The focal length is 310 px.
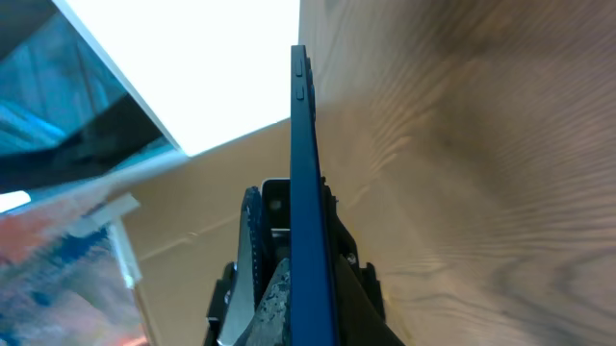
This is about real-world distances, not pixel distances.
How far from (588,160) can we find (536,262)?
0.133 metres

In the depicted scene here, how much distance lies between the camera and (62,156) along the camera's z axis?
0.799 meters

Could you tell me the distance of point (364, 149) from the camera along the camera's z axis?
1.947ft

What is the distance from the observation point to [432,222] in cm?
46.5

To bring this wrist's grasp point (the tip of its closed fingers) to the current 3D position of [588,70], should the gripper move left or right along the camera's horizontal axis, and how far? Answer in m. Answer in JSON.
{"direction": "right", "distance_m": 0.186}

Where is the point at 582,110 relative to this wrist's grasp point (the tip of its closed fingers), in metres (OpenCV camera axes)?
(0.193, -0.078, 0.120)

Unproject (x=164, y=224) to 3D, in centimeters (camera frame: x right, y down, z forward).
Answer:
(-37.7, 14.1, 83.3)

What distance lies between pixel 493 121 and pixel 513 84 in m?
0.043

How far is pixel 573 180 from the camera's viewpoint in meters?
0.241

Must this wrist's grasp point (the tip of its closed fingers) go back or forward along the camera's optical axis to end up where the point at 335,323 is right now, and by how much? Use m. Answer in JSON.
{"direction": "back", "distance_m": 0.032}

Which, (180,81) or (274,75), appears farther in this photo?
(274,75)

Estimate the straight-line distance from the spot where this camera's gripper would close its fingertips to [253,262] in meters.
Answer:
0.043

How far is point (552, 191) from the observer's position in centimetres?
26.1

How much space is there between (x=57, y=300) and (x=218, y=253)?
1.329ft

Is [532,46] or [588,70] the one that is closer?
[588,70]

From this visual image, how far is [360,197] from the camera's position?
0.725m

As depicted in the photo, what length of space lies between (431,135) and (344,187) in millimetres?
446

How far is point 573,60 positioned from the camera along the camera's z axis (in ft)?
0.683

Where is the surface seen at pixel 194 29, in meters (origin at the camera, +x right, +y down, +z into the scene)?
(-0.190, -0.245, 0.534)

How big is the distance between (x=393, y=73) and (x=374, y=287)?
297 millimetres

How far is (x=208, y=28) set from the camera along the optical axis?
0.544 m

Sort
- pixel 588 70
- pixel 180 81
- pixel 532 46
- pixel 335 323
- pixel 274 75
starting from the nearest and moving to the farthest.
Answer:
pixel 335 323 < pixel 588 70 < pixel 532 46 < pixel 180 81 < pixel 274 75

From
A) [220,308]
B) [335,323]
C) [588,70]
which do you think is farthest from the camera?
[588,70]

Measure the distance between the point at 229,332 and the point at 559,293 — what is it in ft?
1.061

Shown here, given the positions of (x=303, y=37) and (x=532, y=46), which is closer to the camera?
(x=532, y=46)

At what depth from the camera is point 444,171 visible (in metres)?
0.390

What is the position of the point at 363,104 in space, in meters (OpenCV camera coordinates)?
(0.096, -0.112, 0.517)
